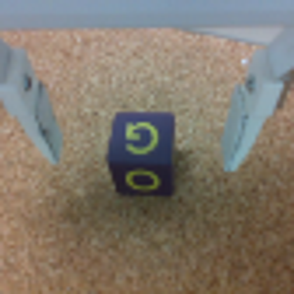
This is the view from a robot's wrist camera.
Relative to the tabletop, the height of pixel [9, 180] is 0.0 cm.
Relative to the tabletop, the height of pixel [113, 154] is 3.6 cm.
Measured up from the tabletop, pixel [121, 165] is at 3.2 cm.
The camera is 19.1 cm above the tabletop.
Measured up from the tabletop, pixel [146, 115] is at 3.6 cm.
